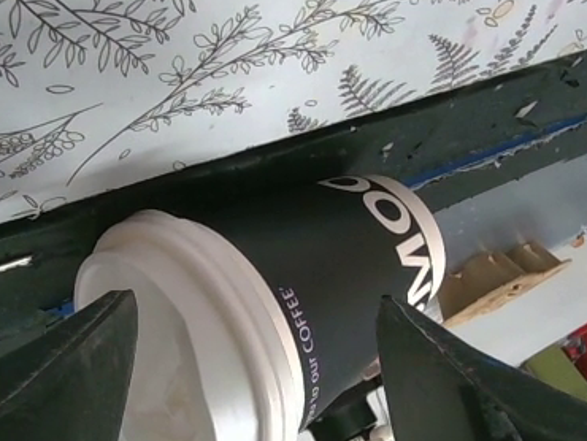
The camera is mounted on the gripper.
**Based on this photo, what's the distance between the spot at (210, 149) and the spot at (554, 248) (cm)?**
About 84.0cm

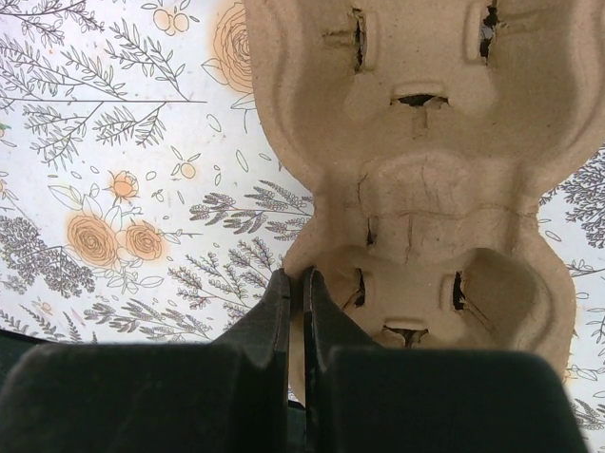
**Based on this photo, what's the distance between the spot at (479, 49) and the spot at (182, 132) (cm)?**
About 15.0cm

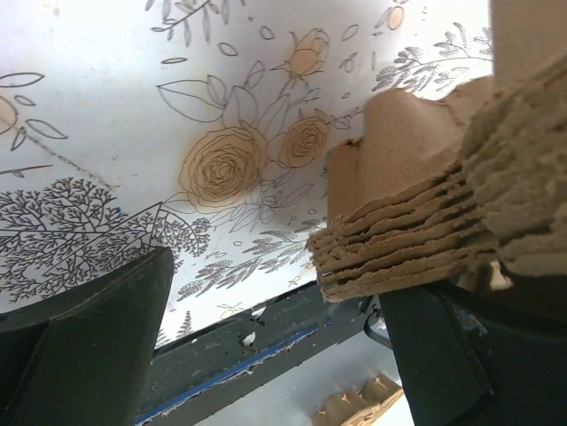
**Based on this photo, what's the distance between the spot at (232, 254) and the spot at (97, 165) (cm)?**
About 8.5cm

